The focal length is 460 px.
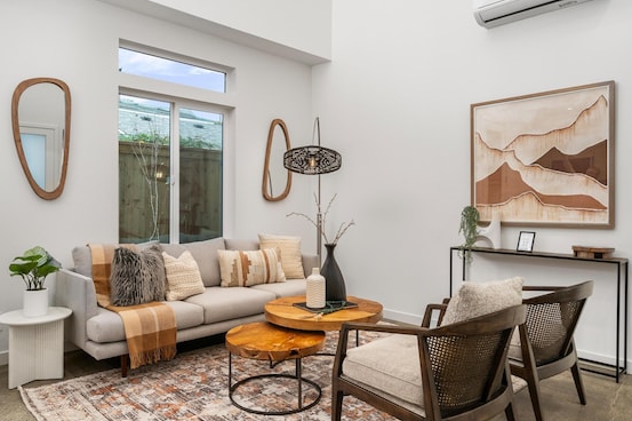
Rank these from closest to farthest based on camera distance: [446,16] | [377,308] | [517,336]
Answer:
[517,336] → [377,308] → [446,16]

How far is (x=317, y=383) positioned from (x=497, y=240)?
2053 mm

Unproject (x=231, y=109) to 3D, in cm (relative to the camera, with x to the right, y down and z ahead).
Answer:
(-92, -110, 494)

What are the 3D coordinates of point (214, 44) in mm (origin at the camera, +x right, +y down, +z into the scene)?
(-1047, -1710, 4682)

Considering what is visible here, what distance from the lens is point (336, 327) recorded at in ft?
9.02

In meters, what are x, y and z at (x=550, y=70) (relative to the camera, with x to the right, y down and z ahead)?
(1.93, -1.15, 3.83)

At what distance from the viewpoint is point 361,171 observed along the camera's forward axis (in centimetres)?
518

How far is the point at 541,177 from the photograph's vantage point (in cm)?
389

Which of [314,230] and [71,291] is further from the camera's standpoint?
[314,230]

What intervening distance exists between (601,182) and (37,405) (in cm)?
417

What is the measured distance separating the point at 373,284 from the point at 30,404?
3.35 meters

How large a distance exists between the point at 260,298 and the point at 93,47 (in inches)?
101

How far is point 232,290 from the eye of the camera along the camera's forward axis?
13.2 ft

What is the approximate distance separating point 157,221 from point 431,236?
2682 mm

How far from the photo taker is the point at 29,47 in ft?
11.5

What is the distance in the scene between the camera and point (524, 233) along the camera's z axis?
3931mm

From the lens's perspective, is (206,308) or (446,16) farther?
(446,16)

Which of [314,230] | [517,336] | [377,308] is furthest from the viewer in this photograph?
[314,230]

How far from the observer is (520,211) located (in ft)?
13.1

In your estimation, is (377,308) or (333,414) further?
(377,308)

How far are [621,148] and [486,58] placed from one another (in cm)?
137

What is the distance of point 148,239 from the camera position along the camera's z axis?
4320mm

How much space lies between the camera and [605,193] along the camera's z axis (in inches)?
140
